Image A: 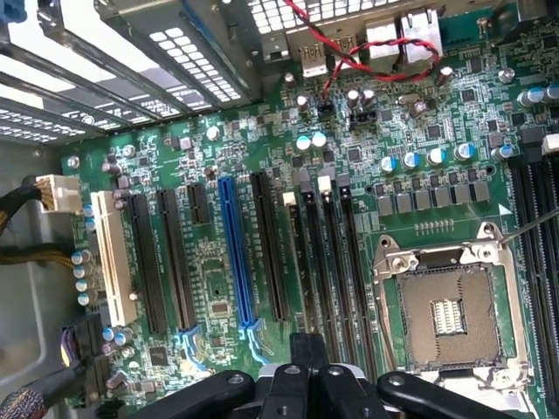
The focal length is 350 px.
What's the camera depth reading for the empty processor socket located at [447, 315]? approximately 19.7 centimeters
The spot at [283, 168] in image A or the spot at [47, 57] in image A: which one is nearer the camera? the spot at [47, 57] in image A
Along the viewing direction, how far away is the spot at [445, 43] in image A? approximately 18.9 centimeters
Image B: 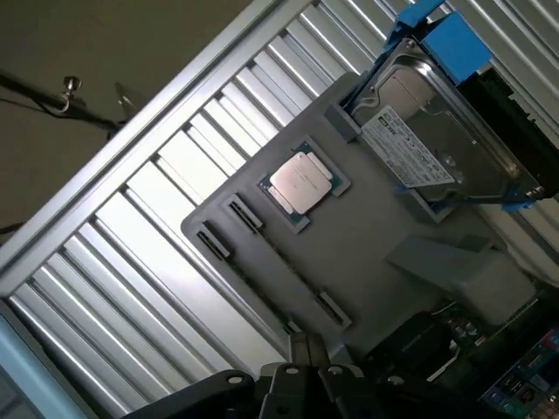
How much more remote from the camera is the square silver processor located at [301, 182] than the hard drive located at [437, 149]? approximately 9.3 centimeters
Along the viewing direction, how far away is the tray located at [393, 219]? approximately 30.2 centimeters
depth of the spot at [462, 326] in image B approximately 24.3 centimeters
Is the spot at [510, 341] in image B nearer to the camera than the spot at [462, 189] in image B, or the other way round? the spot at [462, 189] in image B
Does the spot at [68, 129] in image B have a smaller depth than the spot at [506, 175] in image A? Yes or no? no
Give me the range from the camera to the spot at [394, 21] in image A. approximately 17.3 centimeters
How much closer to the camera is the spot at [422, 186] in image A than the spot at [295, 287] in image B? 10.4 centimeters
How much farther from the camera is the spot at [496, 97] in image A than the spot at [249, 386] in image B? 9.1 centimeters
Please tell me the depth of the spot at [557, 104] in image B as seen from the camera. approximately 31.6 centimeters
